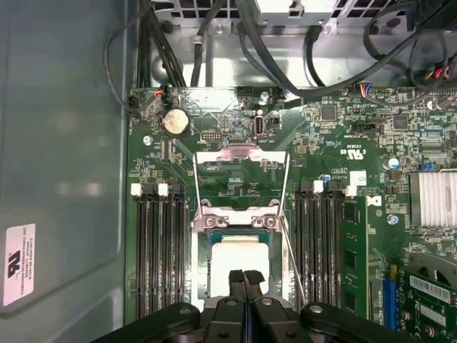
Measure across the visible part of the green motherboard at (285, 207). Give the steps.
Physical size ≈ 22.4 cm
Edge pixels: (127, 204), (409, 210)
Apparent size = √((409 - 127)² + (210 - 204)²) = 282 px
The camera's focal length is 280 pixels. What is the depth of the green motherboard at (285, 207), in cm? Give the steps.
Distance from the camera = focal length · physical size / apparent size = 280 · 22.4 / 282 = 22.2 cm
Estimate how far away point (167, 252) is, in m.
0.221
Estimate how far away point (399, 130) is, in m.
0.227
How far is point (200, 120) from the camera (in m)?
0.230
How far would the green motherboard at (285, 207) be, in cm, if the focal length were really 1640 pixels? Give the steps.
Distance from the camera = focal length · physical size / apparent size = 1640 · 22.4 / 282 = 130.3 cm
